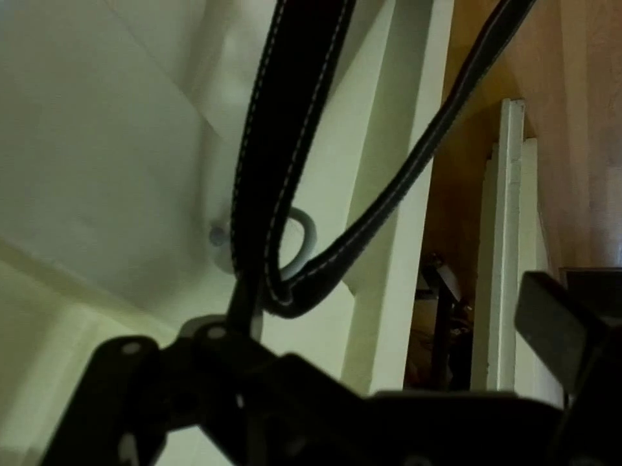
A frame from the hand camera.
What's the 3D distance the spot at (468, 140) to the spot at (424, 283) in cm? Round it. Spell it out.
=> One hundred eleven centimetres.
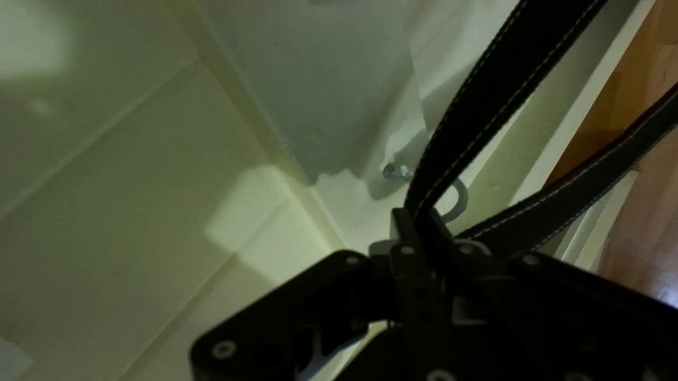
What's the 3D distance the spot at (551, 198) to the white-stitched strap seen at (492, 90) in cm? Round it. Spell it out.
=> Eight centimetres.
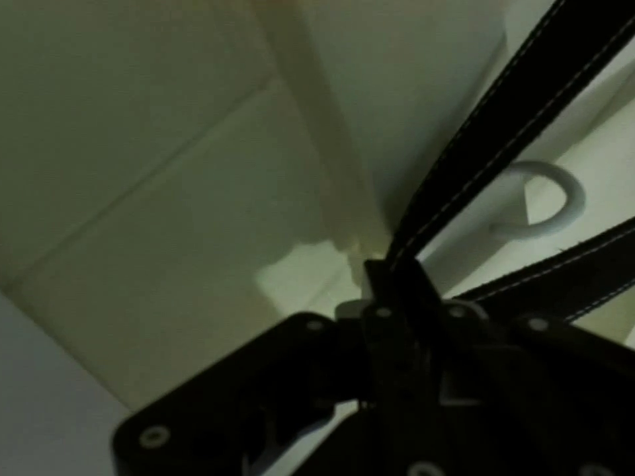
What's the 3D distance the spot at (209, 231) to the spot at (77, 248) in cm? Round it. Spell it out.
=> Four centimetres.
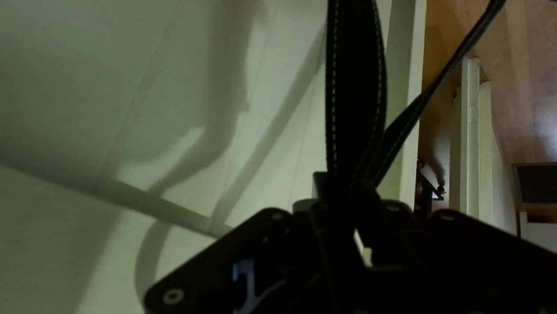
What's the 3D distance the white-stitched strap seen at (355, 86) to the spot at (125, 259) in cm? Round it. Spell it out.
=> Fourteen centimetres.
